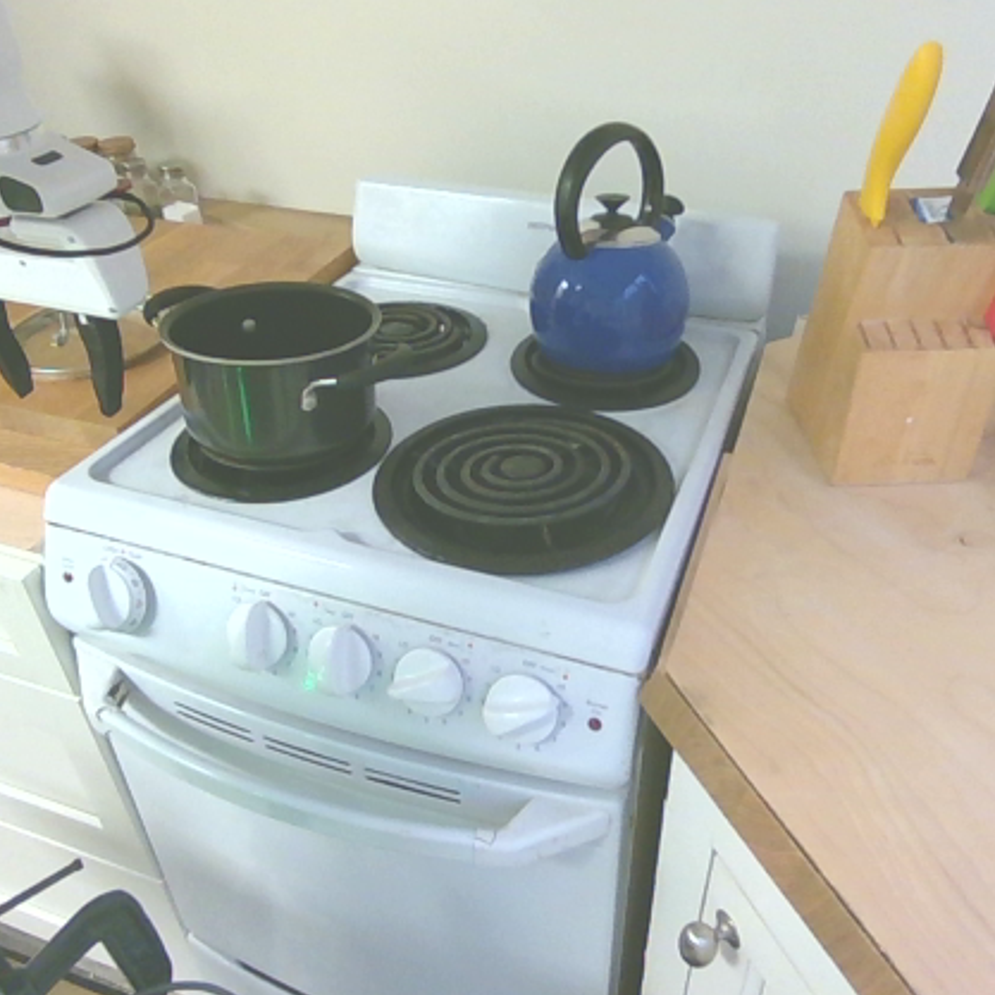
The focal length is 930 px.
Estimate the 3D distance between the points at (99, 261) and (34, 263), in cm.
6.3
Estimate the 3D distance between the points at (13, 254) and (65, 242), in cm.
5.5
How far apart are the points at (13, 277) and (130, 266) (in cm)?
9.3
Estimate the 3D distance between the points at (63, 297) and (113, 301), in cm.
4.5
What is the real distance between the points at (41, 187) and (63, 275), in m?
0.072
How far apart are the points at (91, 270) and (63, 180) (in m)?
0.060
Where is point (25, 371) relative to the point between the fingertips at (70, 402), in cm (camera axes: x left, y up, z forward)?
3.7, 2.5, 0.1
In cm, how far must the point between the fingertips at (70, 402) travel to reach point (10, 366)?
5.2
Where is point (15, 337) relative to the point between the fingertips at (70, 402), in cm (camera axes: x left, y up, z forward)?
3.7, 5.1, -1.4
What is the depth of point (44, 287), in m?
0.667
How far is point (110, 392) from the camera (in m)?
0.727
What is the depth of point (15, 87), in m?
0.614
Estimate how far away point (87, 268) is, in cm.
64.0
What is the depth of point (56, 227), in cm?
61.9
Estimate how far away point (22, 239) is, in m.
0.651
